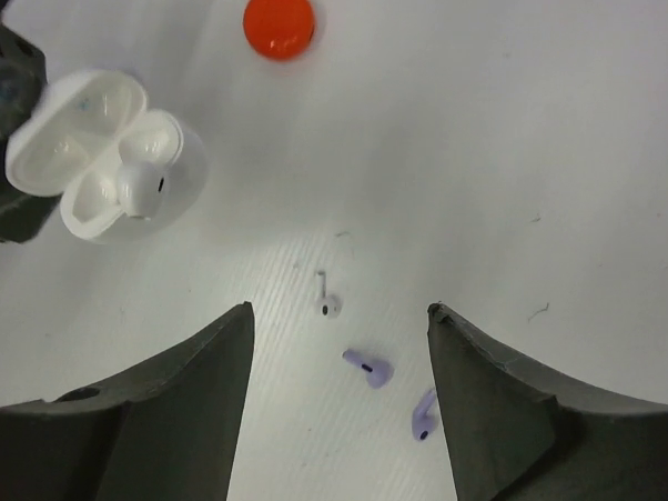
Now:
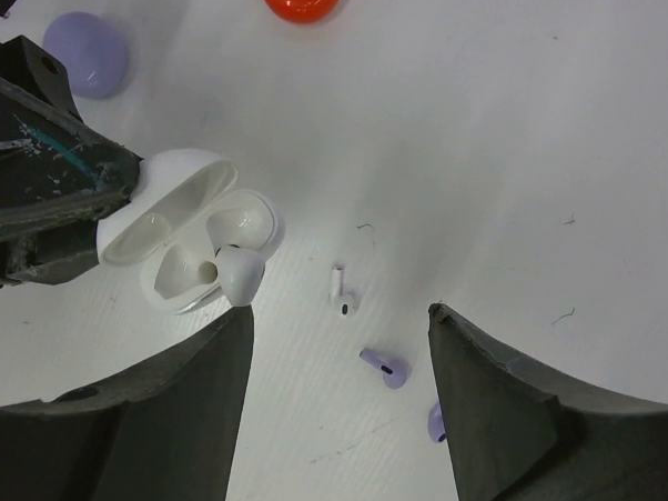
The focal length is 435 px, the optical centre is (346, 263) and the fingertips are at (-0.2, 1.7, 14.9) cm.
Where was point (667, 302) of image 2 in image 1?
[640, 294]
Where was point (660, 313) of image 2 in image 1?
[635, 306]
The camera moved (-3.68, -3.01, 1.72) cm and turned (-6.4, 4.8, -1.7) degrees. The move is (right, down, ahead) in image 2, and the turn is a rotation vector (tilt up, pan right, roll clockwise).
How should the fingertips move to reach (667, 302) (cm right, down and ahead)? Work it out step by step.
Same point in image 1: (640, 294)
Lens distortion: small
With the camera's turn undone = (640, 294) rotated by (6.4, -4.8, 1.7) degrees = (589, 253)
Shift in x = 589 - 667 = -78 px
Pixels from centre = 589 - 346 = 243 px
Depth = (focal length · move right - pixels from centre · move ahead) / shift = (435 · (-3.68) - 243 · 1.72) / (-78) = (-1600.8 - 417.96) / (-78) = -2018.76 / (-78) = 25.9 cm
Right of the camera ≈ 19.4 cm
Down from the camera ≈ 2.4 cm
From the fingertips = (right, down, depth) - fingertips = (19.4, 2.4, 25.9) - (-0.2, 1.7, 14.9) = (19.6, 0.7, 11.0) cm
Would the fingertips close on that exact spot? no
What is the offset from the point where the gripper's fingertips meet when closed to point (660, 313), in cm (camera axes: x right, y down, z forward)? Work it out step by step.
Same point in image 1: (635, 306)
Lens distortion: small
With the camera's turn undone = (635, 306) rotated by (6.4, -4.8, 1.7) degrees = (583, 264)
Shift in x = 583 - 660 = -77 px
Pixels from centre = 583 - 346 = 237 px
Depth = (focal length · move right - pixels from centre · move ahead) / shift = (435 · (-3.68) - 237 · 1.72) / (-77) = (-1600.8 - 407.64) / (-77) = -2008.44 / (-77) = 26.1 cm
Right of the camera ≈ 19.2 cm
Down from the camera ≈ 3.1 cm
From the fingertips = (right, down, depth) - fingertips = (19.2, 3.1, 26.1) - (-0.2, 1.7, 14.9) = (19.4, 1.4, 11.2) cm
Would the fingertips close on that exact spot? no
